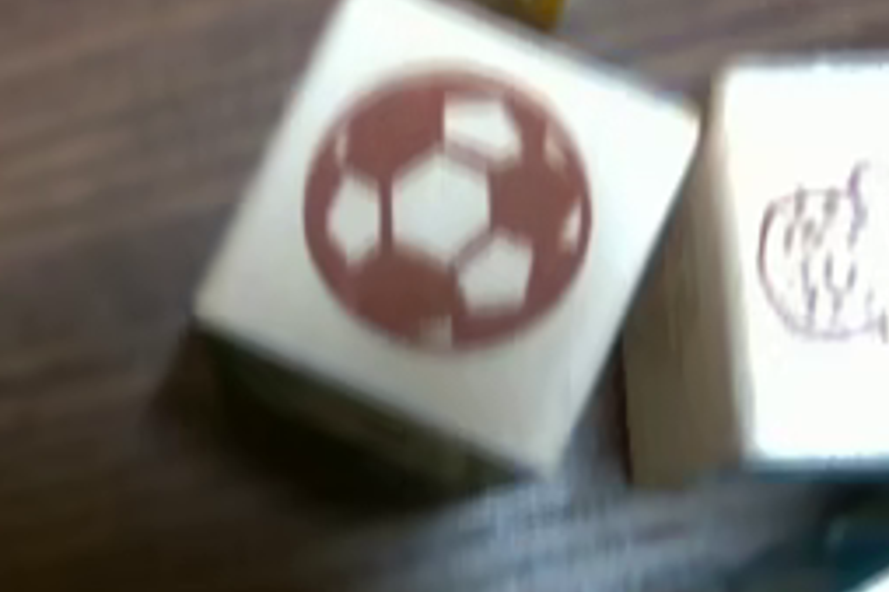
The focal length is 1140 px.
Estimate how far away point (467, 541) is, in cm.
11.1
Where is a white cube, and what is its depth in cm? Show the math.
Location: (474, 169)
Edge pixels: (268, 155), (622, 322)
Size in the image = √((622 − 268)² + (322 − 155)²) = 391 px
True size ≈ 2.9 cm
Depth = focal length × true size / size in the image = 1140 × 2.9 / 391 = 8.5 cm
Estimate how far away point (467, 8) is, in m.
0.119
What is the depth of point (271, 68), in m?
0.118
